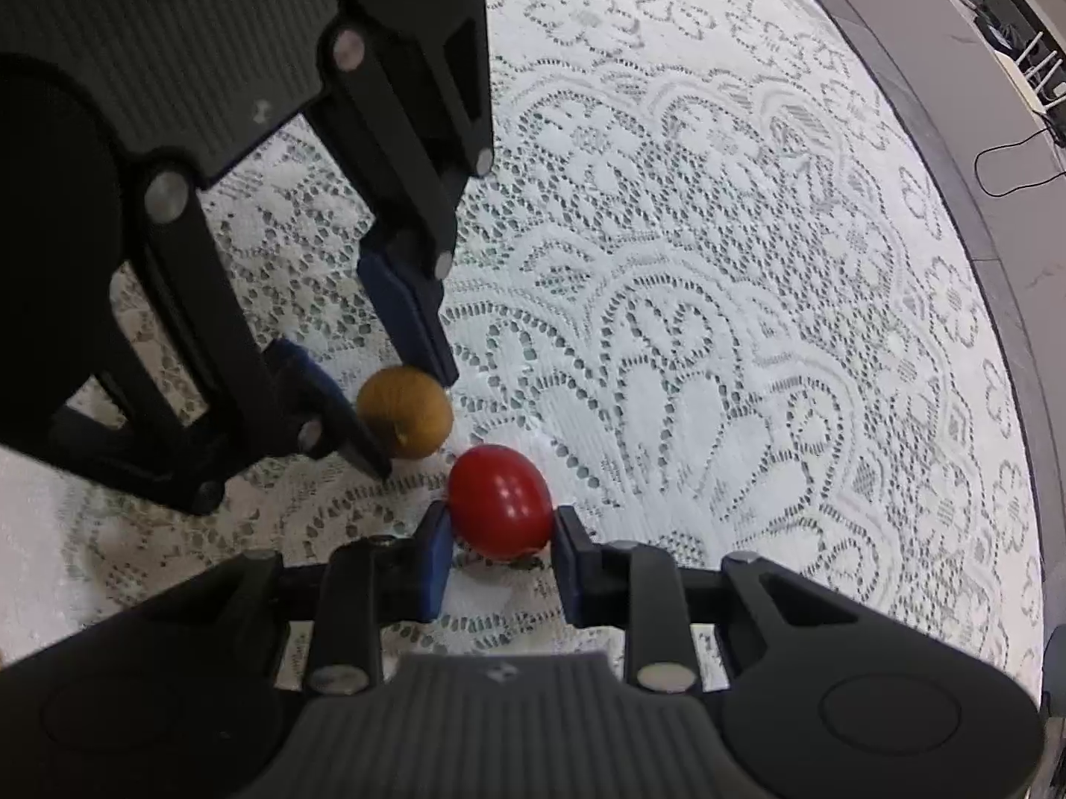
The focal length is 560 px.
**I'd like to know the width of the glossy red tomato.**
~2.7 cm

